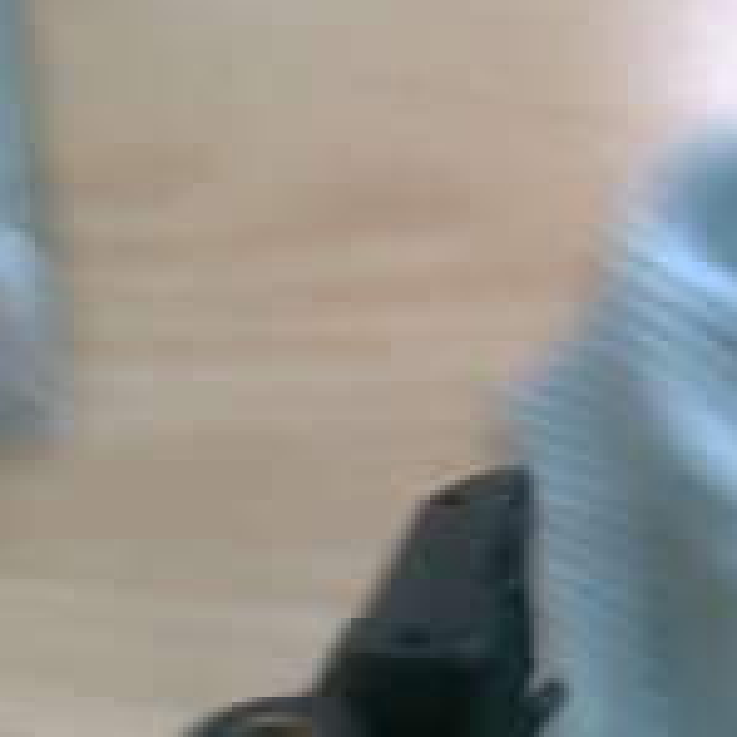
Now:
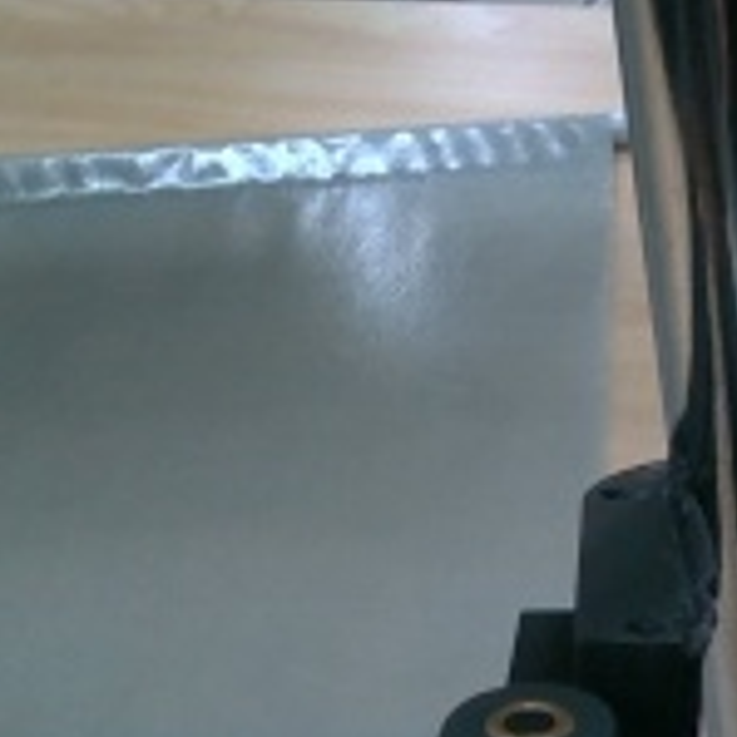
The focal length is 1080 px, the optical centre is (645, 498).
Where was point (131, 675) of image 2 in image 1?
out of view
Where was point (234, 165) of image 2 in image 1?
out of view
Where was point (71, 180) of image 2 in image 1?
out of view
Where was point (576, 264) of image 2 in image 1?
out of view
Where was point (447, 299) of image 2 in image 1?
out of view
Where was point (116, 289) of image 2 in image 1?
out of view
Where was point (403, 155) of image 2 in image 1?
out of view
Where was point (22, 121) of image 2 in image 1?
out of view
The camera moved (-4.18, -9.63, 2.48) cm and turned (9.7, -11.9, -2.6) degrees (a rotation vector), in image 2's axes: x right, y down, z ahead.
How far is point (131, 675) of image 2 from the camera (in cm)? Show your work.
In image 1: out of view, so can't triangulate
Depth by eye: about 22.4 cm
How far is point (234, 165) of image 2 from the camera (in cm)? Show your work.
In image 1: out of view, so can't triangulate
Depth by eye: about 36.3 cm
